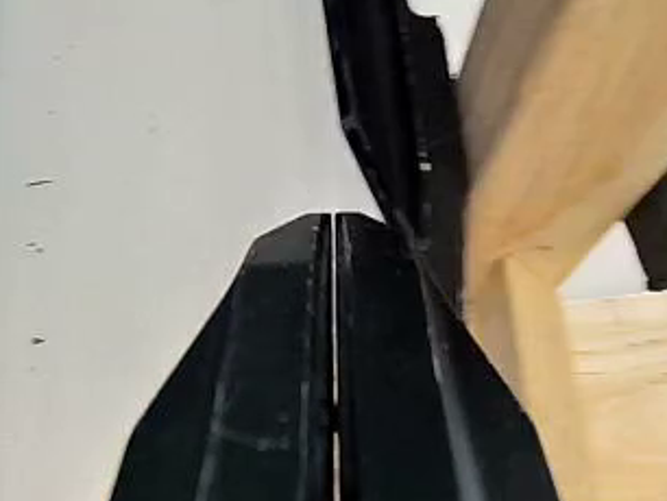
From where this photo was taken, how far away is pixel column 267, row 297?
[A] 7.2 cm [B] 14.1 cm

[A]

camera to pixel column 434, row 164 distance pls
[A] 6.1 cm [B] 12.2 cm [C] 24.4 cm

[B]

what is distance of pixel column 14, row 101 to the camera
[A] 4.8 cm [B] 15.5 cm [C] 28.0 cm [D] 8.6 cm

[C]

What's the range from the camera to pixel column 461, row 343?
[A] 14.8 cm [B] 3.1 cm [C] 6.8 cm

[C]

